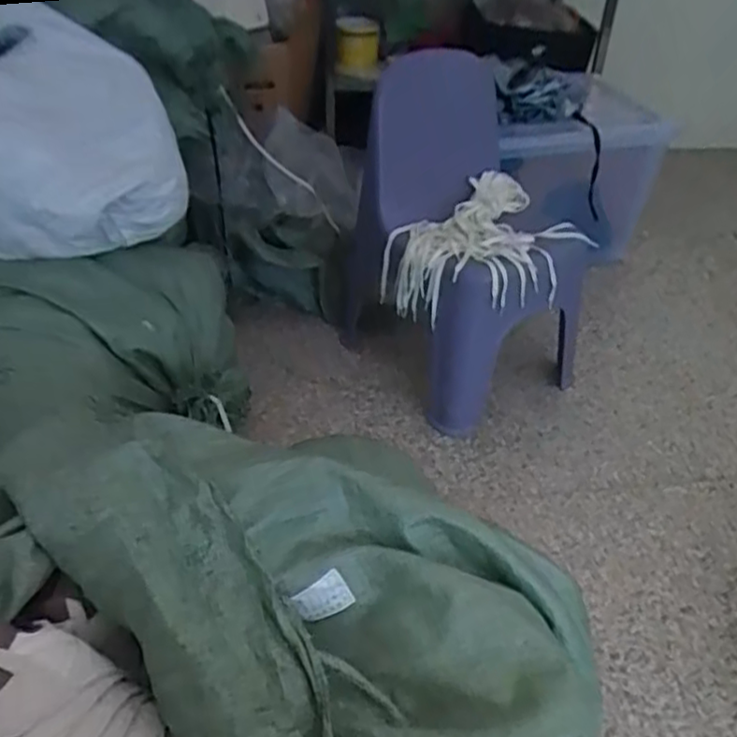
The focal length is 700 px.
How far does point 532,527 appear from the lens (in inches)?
44.77

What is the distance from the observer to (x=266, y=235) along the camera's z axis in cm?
159.3

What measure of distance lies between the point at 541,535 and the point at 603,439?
27.3 cm

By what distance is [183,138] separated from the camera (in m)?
1.38

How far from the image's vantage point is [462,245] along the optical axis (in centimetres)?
121.4

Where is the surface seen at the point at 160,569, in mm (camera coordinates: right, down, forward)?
(-170, 164, 574)

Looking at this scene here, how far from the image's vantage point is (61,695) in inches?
20.77

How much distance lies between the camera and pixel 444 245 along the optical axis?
1.19 m

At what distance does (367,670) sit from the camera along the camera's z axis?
0.63 m

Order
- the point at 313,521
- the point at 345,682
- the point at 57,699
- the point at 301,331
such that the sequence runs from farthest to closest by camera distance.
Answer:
the point at 301,331
the point at 313,521
the point at 345,682
the point at 57,699

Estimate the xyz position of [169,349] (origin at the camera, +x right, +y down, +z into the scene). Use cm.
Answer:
(-29.0, -2.8, 102.3)

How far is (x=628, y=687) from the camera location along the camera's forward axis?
93.5 cm

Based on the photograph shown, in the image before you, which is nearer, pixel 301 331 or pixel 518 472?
pixel 518 472

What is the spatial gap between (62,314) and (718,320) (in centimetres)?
135.5

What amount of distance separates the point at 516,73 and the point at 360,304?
0.63 metres

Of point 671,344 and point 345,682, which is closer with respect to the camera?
point 345,682

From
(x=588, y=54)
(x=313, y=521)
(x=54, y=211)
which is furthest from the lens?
(x=588, y=54)

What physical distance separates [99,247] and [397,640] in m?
0.73

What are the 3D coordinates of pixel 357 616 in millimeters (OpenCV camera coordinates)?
(-10, 232, 655)

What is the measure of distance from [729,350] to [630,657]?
2.631 feet

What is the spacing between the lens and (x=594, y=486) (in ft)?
3.95

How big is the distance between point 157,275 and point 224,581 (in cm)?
61.5

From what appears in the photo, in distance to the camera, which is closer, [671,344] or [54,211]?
[54,211]
